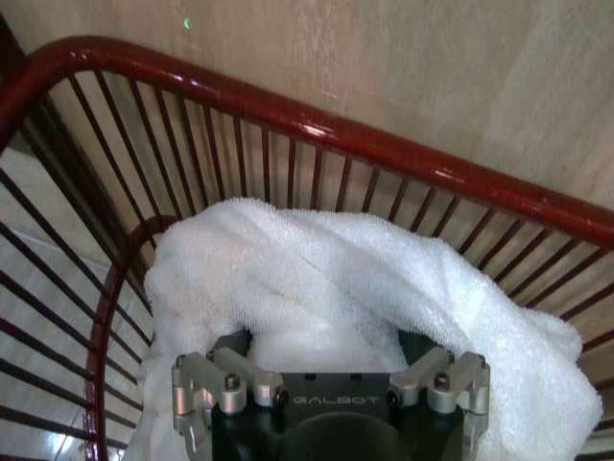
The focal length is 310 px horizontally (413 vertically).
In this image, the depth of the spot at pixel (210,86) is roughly twenty centimetres.
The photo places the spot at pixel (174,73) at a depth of twenty centimetres.
